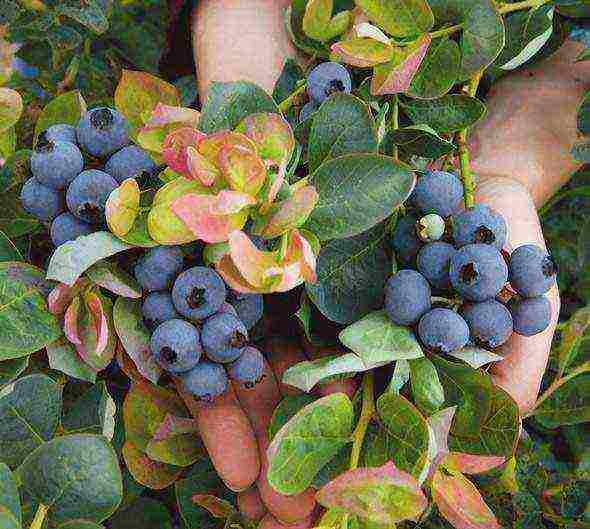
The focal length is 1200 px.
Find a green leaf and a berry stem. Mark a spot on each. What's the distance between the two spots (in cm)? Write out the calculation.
Green leaf: at (357, 194), depth ≈ 37.5 cm
Berry stem: at (466, 150), depth ≈ 44.1 cm
Gap across the image ≈ 4.8 cm
Depth gap = 44.1 - 37.5 = 6.6 cm
Distance = √(gap across the image² + depth gap²) = √(4.8² + 6.6²) = 8.2 cm
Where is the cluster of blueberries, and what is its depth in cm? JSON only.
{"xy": [463, 273], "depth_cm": 38.0}
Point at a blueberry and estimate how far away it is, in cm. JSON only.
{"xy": [478, 272], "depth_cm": 37.8}
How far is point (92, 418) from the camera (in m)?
0.42
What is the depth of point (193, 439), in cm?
43.5
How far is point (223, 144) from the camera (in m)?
0.35
